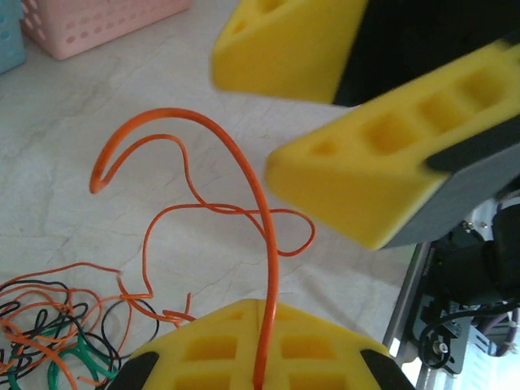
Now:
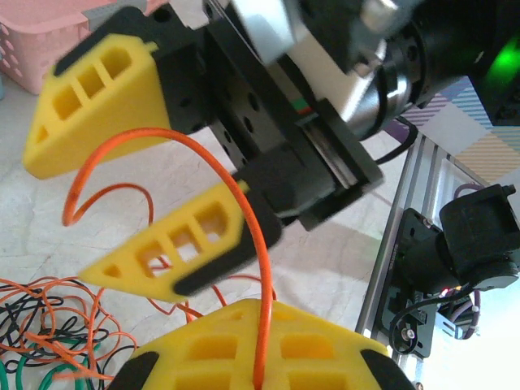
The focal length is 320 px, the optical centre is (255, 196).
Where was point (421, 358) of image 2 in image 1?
[451, 374]
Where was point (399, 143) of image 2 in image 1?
hidden
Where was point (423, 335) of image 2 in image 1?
[456, 349]
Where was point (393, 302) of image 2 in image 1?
[426, 311]
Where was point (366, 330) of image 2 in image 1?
[394, 339]
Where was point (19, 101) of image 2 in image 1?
[41, 67]
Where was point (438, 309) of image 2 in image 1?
[471, 321]
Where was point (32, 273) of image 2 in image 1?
[49, 256]
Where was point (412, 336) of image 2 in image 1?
[444, 350]
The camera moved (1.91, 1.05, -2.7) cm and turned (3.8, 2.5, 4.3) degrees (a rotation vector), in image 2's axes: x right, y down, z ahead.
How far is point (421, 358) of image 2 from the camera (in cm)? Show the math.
In image 1: (451, 374)
Lens distortion: small
With the camera's turn undone = (451, 374) rotated by (-3.8, -2.5, -4.3) degrees = (453, 382)
Disparity in x = 453 − 421 = 32 px
Pixels from centre = 453 − 255 = 198 px
Depth = (focal length × move right − pixels from centre × move ahead) / disparity = (320 × 1.91 − 198 × (-2.7)) / 32 = (611.2 − (-534.6)) / 32 = 1145.8 / 32 = 35.8 cm
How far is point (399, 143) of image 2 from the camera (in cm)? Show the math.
In image 1: hidden, so can't triangulate
Estimated depth ≈ 56.1 cm
